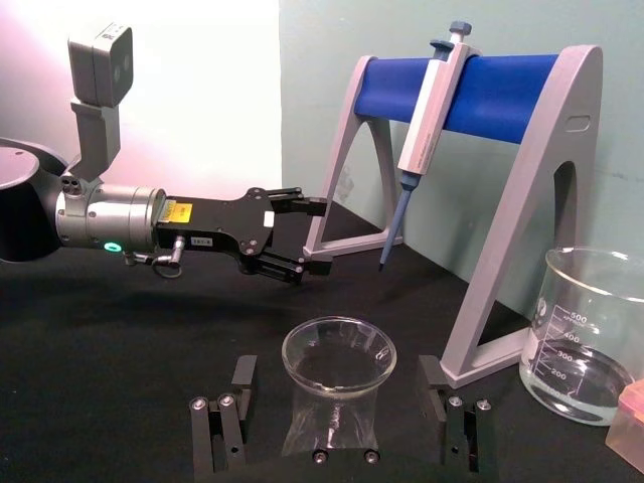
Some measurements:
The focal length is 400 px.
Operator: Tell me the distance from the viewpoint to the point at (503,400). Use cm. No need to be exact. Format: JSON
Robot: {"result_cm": 33}
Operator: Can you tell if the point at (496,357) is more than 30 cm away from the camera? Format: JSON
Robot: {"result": true}
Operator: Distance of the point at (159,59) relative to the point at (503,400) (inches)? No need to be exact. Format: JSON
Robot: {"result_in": 36}
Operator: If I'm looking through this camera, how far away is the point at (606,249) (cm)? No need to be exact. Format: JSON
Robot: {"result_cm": 36}
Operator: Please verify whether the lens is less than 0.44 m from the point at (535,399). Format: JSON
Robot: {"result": true}
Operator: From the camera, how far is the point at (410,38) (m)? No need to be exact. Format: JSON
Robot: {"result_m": 0.55}
